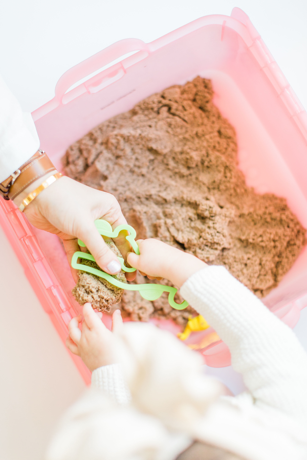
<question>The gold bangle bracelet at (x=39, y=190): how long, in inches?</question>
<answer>2.4 inches</answer>
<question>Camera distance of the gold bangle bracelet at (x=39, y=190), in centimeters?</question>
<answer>44.1 centimeters</answer>
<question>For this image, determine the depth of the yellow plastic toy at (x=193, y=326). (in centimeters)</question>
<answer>55.3 centimeters</answer>
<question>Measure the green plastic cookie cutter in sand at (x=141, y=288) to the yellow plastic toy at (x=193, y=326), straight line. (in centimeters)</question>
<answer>14.6 centimeters</answer>
